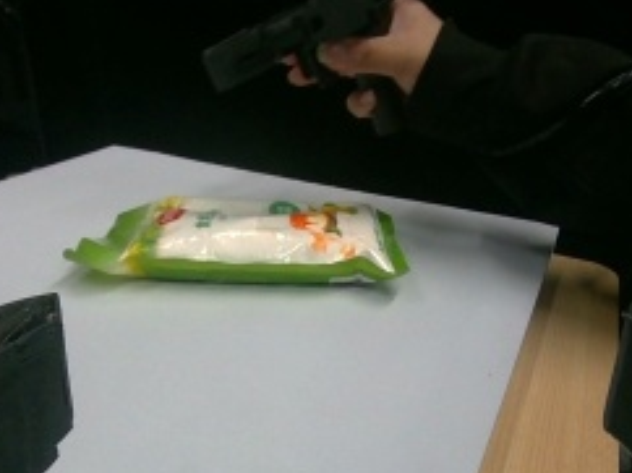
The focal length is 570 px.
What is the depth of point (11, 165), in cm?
215.9
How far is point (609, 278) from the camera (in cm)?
45.5
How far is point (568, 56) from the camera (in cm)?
35.4
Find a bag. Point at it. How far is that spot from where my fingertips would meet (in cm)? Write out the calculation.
Where the fingertips would meet: pixel (333, 338), depth ≈ 11.4 cm
Bag: pixel (254, 244), depth ≈ 37.5 cm
Forward = object depth - fingertip depth = 37.5 - 11.4 = 26.1 cm
Right of the fingertips ≈ -3.0 cm
Down from the fingertips ≈ -4.5 cm
Distance = √(forward² + right² + down²) = √(26.1² + (-3.0)² + (-4.5)²) = 26.7 cm
